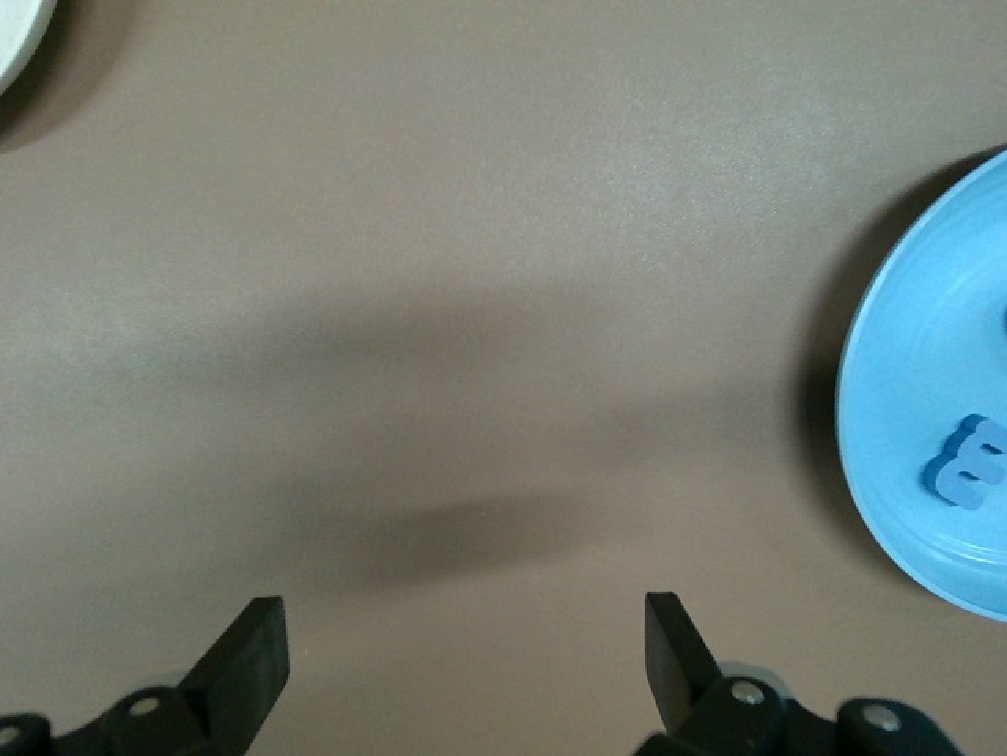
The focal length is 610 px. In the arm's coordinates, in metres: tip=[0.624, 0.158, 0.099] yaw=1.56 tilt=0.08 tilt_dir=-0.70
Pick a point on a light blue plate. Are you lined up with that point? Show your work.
Light blue plate: pixel (921, 410)
Spot straight below the gripper: (491, 475)
Error right in the picture ≈ 0.178 m
Error up in the picture ≈ 0.029 m
Picture right, in the arm's axes = (cos(yaw), sin(yaw)) = (cos(1.56), sin(1.56)) = (0.011, 1.000)
Picture up, in the arm's axes = (-sin(yaw), cos(yaw)) = (-1.000, 0.011)
Move = error right × picture right + error up × picture up = 0.178 × (0.011, 1.000) + 0.029 × (-1.000, 0.011) = (-0.027, 0.178) m
Goal = tip + move = (0.624, 0.158) + (-0.027, 0.178) = (0.597, 0.336) m
Distance to move = √((-0.027)² + 0.178²) = 0.180 m
Lined up (within 0.02 m)? 0.180 ≥ 0.02, so no
